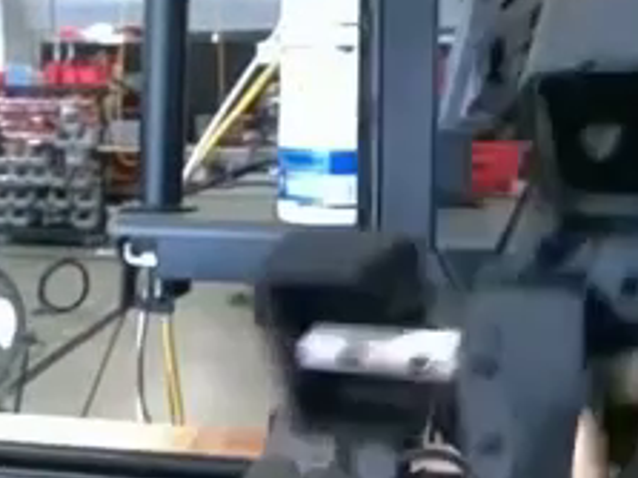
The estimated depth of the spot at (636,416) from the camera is 21 cm.
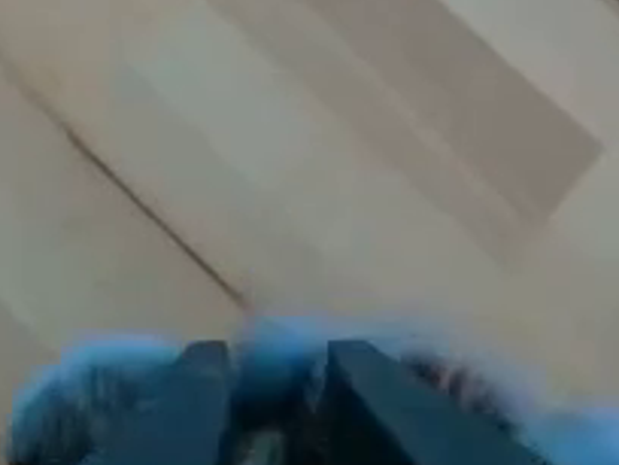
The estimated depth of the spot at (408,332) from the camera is 24 cm.
